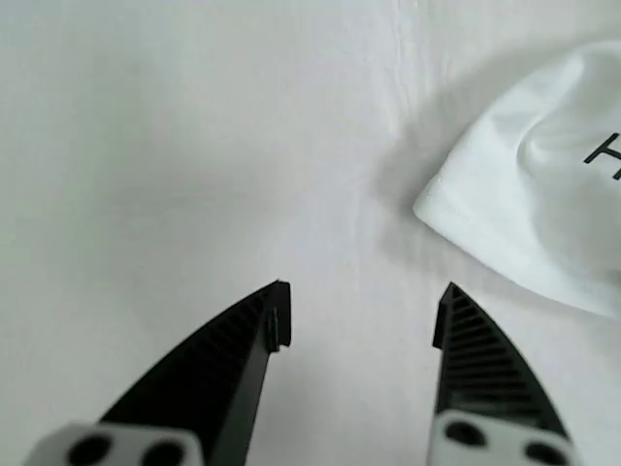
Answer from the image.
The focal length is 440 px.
the spot at column 68, row 47 to the white shirt at pixel column 543, row 194 depth separation (mm):
43
camera-to-spot at column 358, row 90 distance (mm):
220
the spot at column 21, row 350 compared to the spot at column 458, row 227, nearer:
spot at column 458, row 227
the spot at column 314, row 336 observed depth (mm):
244
